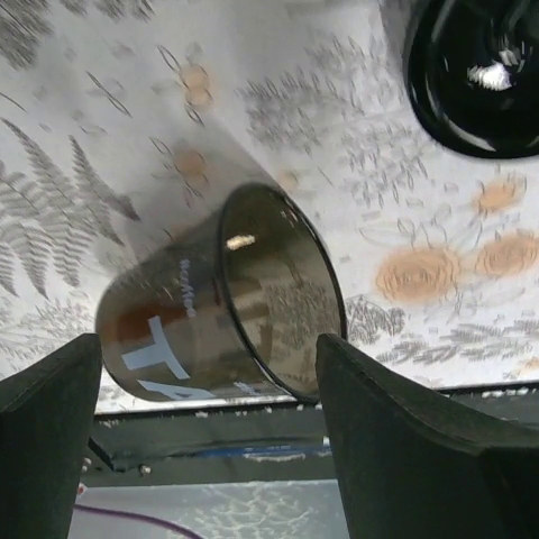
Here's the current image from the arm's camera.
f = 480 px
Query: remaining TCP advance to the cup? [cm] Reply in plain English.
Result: The forward offset of the cup from the gripper's fingertips along the gripper's pointing direction is 1.2 centimeters.
